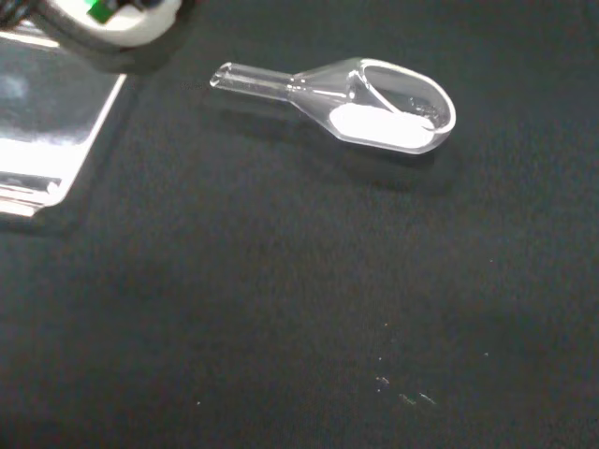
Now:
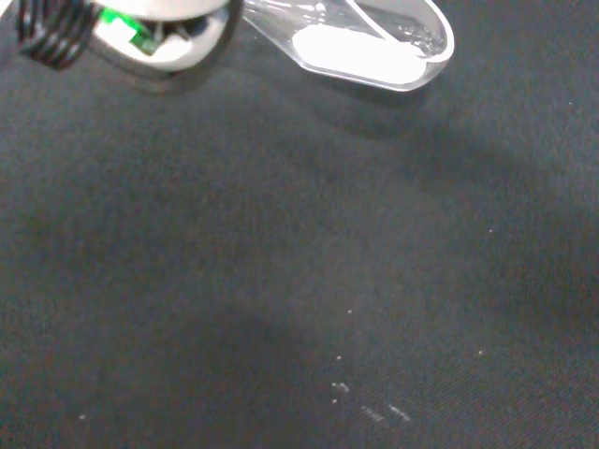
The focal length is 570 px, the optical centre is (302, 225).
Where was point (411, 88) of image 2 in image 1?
[423, 151]
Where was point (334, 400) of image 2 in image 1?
[378, 390]
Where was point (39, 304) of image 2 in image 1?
[160, 324]
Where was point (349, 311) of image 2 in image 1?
[385, 325]
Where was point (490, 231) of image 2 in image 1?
[491, 261]
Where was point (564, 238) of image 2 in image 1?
[550, 265]
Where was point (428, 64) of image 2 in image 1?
[435, 134]
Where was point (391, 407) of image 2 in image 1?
[421, 394]
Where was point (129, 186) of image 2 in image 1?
[216, 235]
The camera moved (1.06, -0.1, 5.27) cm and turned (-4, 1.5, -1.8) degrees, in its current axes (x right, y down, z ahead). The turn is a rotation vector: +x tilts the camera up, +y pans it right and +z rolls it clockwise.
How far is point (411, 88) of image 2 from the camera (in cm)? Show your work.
Match in image 1: (423, 151)
Lens distortion: small
Corrected for the turn = (423, 151) rotated by (4, -1.5, 1.8) degrees = (412, 114)
Disparity in y = 114 - 88 = 26 px
Pixels from centre = 114 - 225 = -111 px
Depth = (focal length · move down - pixels from centre · move ahead) / disparity = (570 · (-0.1) - (-111) · 5.27) / 26 = (-57 - (-584.97)) / 26 = 527.97 / 26 = 20.3 cm
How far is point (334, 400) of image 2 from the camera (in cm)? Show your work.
Match in image 1: (378, 390)
Lens distortion: small
Corrected for the turn = (378, 390) rotated by (4, -1.5, 1.8) degrees = (357, 349)
Disparity in y = 349 - 400 = -51 px
Pixels from centre = 349 - 225 = 124 px
Depth = (focal length · move down - pixels from centre · move ahead) / disparity = (570 · (-0.1) - 124 · 5.27) / (-51) = (-57 - 653.48) / (-51) = -710.48 / (-51) = 13.9 cm
